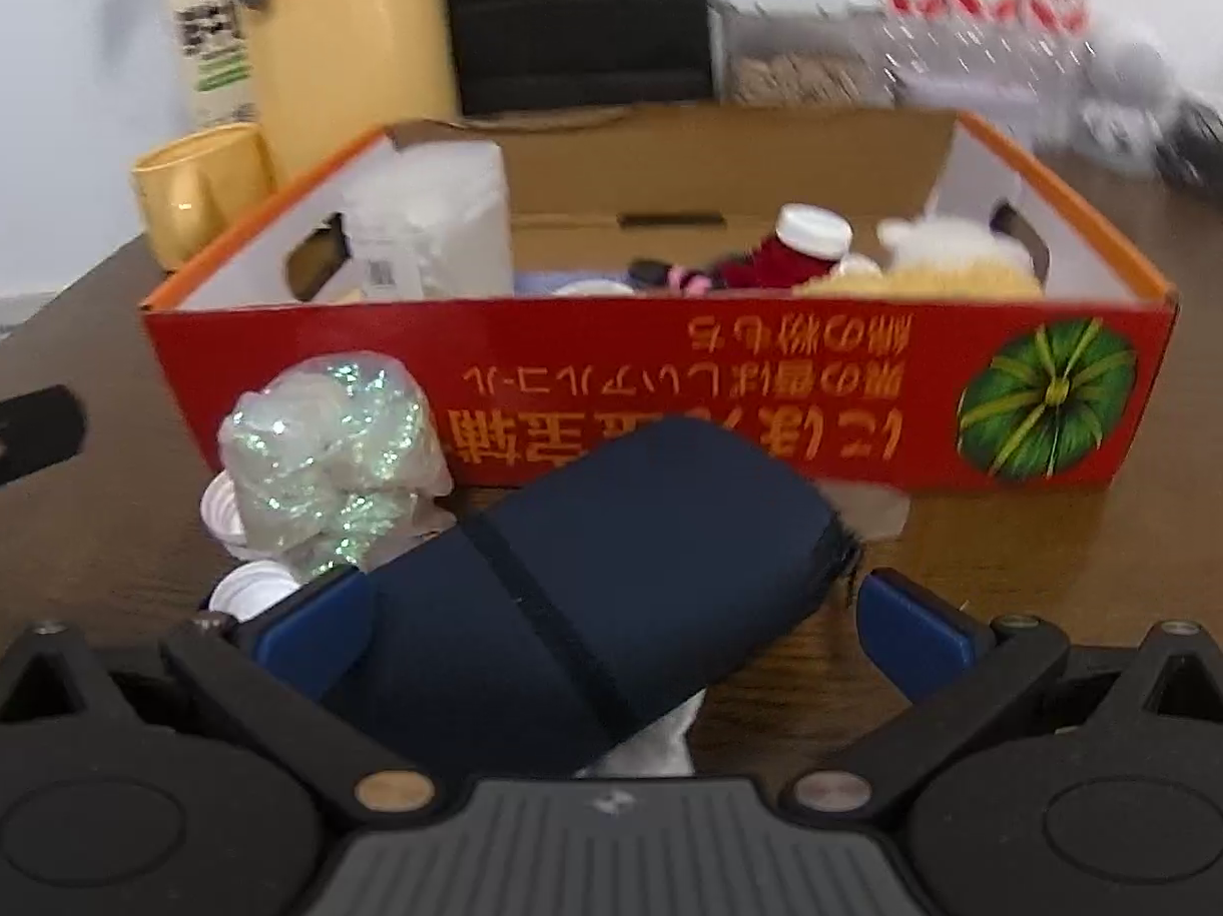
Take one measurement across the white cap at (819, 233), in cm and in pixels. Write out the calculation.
Real size ≈ 3.0 cm
Endpoints: (778, 219), (851, 244)
Size in pixels = √((851 − 778)² + (244 − 219)²) = 77 px
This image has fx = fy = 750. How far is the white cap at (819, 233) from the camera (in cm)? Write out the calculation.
Distance = focal length × real size / size in pixels = 750 × 3.0 / 77 = 29.2 cm
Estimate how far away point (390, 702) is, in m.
0.123
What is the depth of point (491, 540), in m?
0.162
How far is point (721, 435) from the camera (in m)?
0.182
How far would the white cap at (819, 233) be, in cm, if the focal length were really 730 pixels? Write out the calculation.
Distance = focal length × real size / size in pixels = 730 × 3.0 / 77 = 28.4 cm
